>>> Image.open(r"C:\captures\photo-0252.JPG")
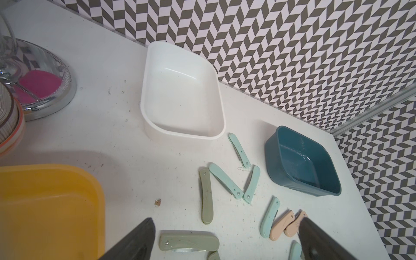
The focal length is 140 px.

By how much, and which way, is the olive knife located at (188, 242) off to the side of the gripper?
Should be 0.053 metres to the left.
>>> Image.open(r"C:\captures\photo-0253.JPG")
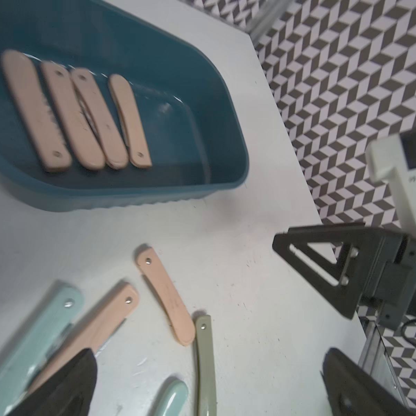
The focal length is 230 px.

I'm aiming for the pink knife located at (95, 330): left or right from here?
From what I can see, left.
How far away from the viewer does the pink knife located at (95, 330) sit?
0.187 metres, roughly.
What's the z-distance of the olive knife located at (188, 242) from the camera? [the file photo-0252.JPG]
Looks like 0.241 metres.
